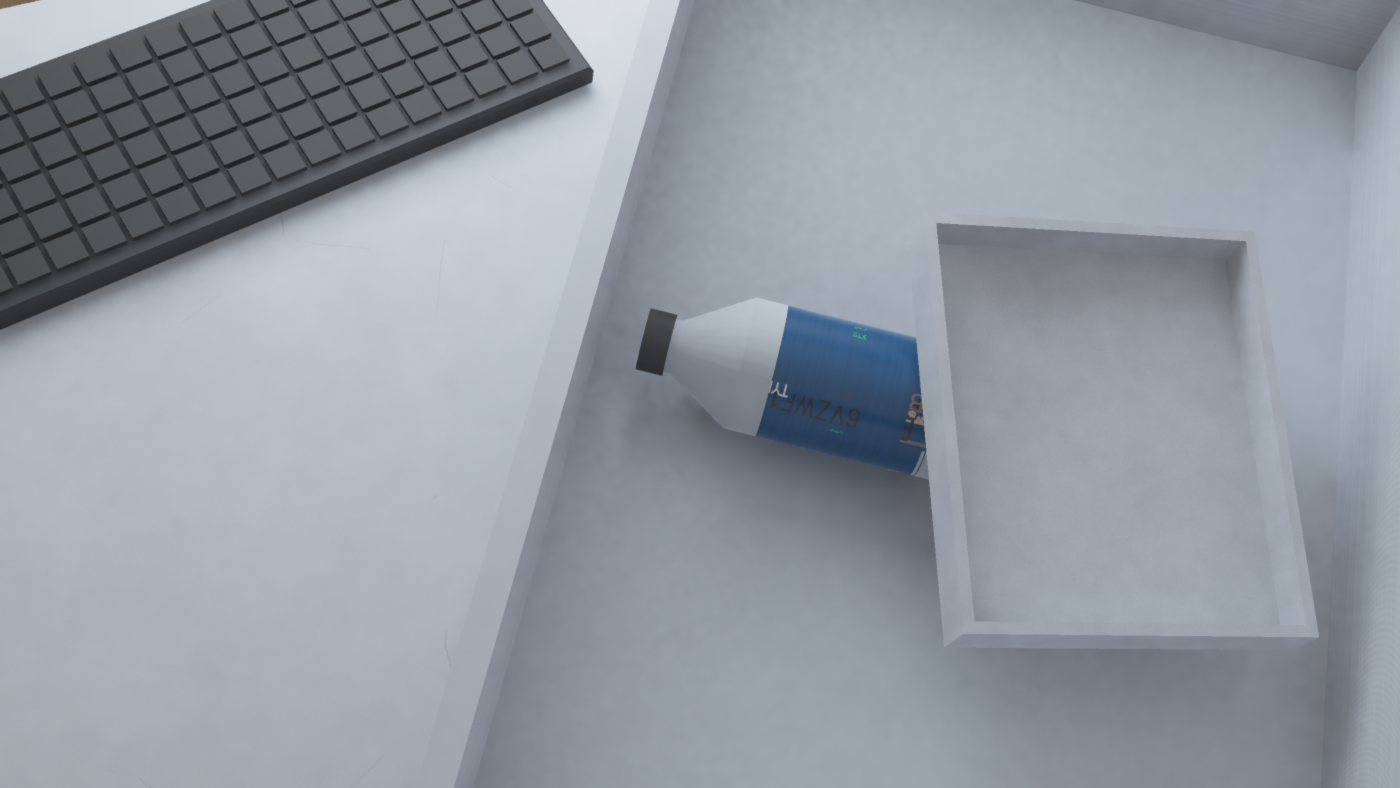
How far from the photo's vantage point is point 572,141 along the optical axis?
3.372 ft

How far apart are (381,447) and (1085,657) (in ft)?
1.127

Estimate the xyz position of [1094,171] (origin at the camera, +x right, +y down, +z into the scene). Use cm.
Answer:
(21.2, -12.0, 105.8)

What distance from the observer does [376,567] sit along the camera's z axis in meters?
0.896

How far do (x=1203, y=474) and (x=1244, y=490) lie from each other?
2.1 centimetres

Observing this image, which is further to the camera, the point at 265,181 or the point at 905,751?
the point at 265,181

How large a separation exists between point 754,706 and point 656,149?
0.308m

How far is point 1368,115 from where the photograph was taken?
107.6 cm

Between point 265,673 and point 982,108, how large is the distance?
0.488 meters

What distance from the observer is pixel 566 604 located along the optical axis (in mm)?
896

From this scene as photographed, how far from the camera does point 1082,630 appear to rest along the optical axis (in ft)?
2.779

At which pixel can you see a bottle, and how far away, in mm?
(798, 379), 902 mm

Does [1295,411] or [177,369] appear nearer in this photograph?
[177,369]

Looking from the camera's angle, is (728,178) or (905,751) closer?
(905,751)

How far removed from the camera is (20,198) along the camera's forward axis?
0.948 metres

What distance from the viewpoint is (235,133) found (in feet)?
3.224

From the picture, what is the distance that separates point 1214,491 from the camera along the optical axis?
35.85 inches

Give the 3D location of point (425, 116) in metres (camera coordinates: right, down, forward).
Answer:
(-0.140, -0.141, 1.003)
